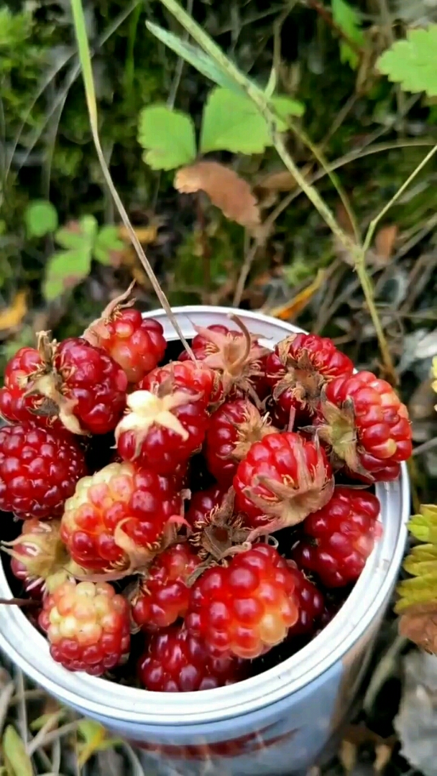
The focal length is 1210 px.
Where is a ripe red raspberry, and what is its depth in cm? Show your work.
Pixel: (119, 518)
Endpoints: (68, 550), (174, 483)
Span in the image = sqrt((174 - 68)^2 + (550 - 483)^2) = 125 px
Physical span: about 2.3 cm
Distance = focal length * physical span / span in the image = 1210 * 2.3 / 125 = 22.3 cm
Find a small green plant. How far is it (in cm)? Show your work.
Pixel: (214, 136)
Endpoints: (143, 147), (301, 115)
Span in the image = sqrt((301 - 143)^2 + (147 - 115)^2) = 161 px
Physical span: about 4.0 cm
Distance = focal length * physical span / span in the image = 1210 * 4.0 / 161 = 30.1 cm
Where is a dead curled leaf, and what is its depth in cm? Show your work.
Pixel: (221, 190)
Endpoints: (182, 167), (259, 215)
Span in the image = sqrt((259 - 182)^2 + (215 - 167)^2) = 91 px
Physical span: about 2.3 cm
Distance = focal length * physical span / span in the image = 1210 * 2.3 / 91 = 30.6 cm
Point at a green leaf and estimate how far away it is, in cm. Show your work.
Pixel: (241, 122)
Endpoints: (202, 128), (302, 112)
Span in the image = sqrt((302 - 202)^2 + (128 - 112)^2) = 101 px
Physical span: about 2.5 cm
Distance = focal length * physical span / span in the image = 1210 * 2.5 / 101 = 30.0 cm
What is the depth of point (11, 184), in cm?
34.8
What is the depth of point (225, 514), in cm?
22.3
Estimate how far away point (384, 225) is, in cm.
33.6
